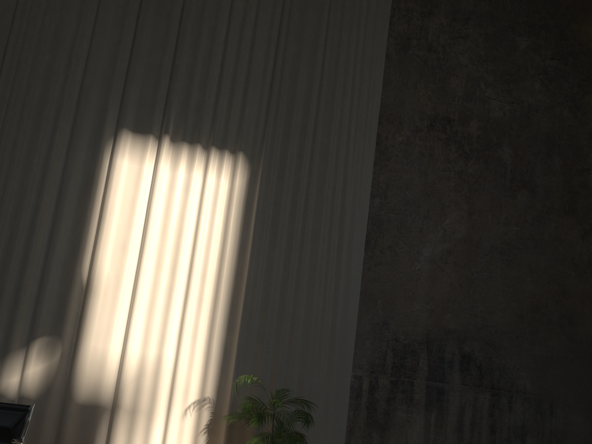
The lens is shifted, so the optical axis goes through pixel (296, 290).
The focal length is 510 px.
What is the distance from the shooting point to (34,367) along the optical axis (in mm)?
6225

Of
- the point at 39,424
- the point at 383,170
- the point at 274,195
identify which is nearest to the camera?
the point at 39,424

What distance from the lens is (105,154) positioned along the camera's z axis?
22.2 feet

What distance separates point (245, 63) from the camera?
288 inches

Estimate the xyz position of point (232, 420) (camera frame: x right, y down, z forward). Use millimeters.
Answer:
(-764, 1547, 6080)

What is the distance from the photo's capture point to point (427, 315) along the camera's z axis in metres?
7.43

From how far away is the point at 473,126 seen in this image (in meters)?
7.98

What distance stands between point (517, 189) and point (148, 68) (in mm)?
5793

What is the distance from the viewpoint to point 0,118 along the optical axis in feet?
21.6

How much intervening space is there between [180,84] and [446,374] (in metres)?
5.59

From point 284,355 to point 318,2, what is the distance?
5.26 metres

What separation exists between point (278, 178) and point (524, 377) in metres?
4.66

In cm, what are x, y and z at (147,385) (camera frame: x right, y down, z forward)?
(-189, 121, 646)

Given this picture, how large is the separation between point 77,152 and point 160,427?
3.74 m

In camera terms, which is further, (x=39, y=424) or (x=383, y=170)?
(x=383, y=170)

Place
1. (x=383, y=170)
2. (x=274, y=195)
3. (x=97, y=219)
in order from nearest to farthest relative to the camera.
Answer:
1. (x=97, y=219)
2. (x=274, y=195)
3. (x=383, y=170)

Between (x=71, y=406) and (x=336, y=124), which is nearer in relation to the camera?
(x=71, y=406)

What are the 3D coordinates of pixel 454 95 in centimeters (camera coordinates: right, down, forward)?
(249, -308, 800)

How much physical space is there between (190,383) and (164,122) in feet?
11.6

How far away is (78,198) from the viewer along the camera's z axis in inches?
261

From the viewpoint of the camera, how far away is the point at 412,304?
741 centimetres

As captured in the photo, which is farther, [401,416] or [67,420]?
[401,416]

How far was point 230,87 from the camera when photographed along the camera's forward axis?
7196mm
